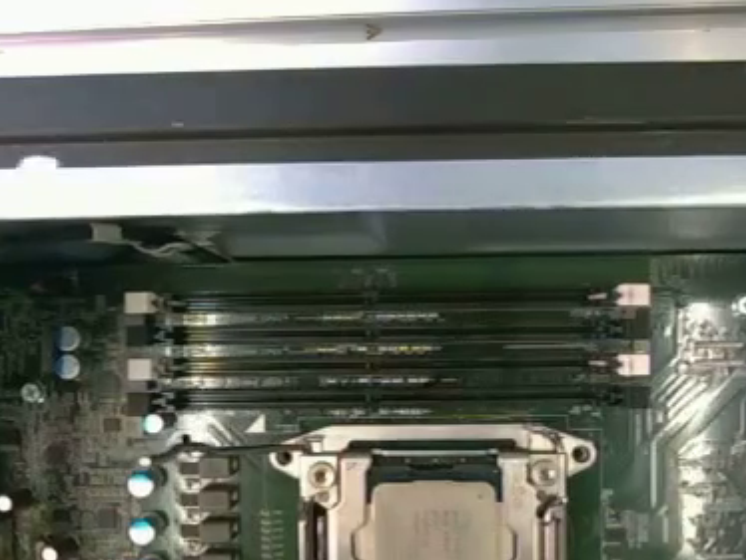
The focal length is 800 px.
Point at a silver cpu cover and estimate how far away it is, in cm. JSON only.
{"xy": [429, 523], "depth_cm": 24.5}
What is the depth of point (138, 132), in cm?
10.3
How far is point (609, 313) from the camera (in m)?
0.242
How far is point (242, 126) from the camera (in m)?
0.102
